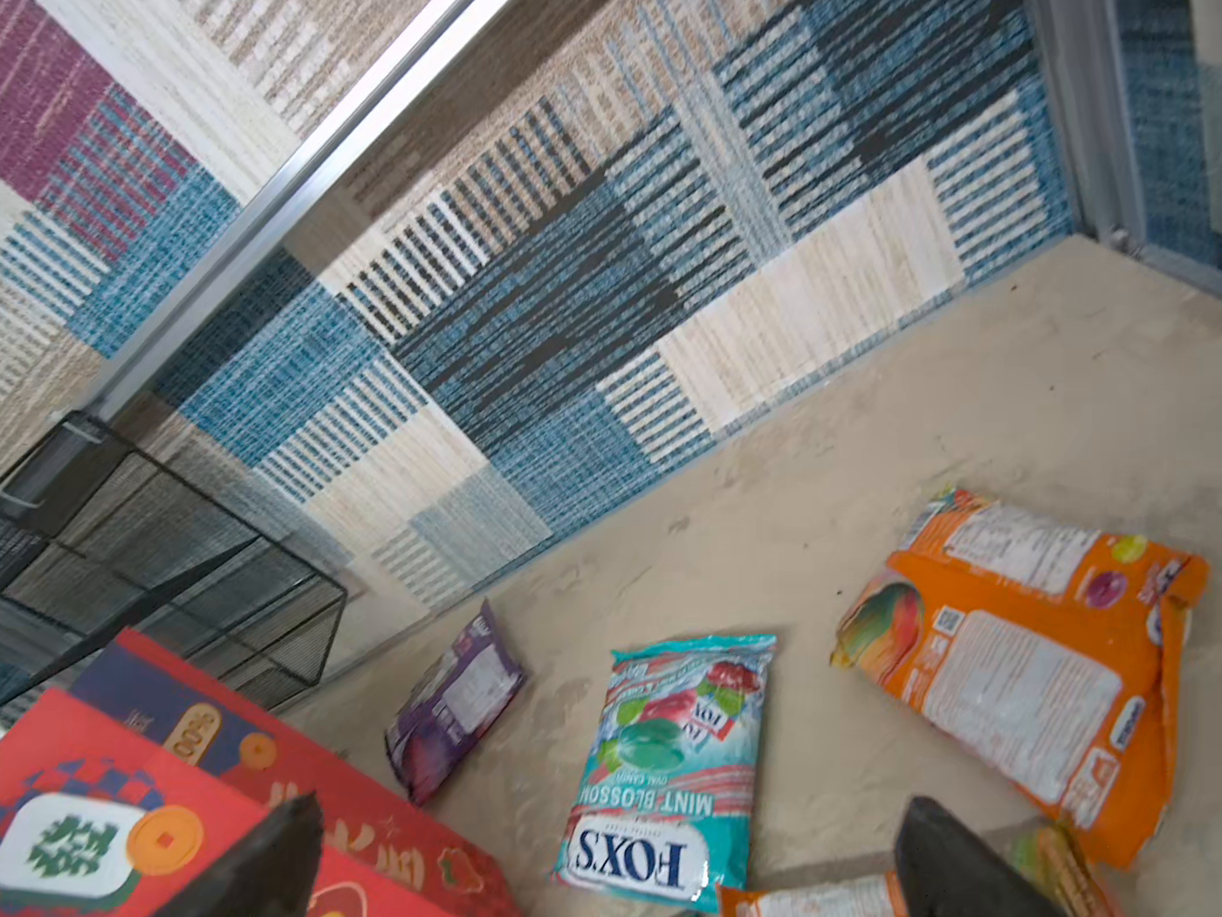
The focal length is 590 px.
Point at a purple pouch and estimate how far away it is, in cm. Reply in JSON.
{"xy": [463, 695], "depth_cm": 52.0}
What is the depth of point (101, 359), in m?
0.56
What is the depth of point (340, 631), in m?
0.77
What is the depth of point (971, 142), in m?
0.46
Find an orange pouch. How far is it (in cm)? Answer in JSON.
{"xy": [1015, 626], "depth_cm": 27.3}
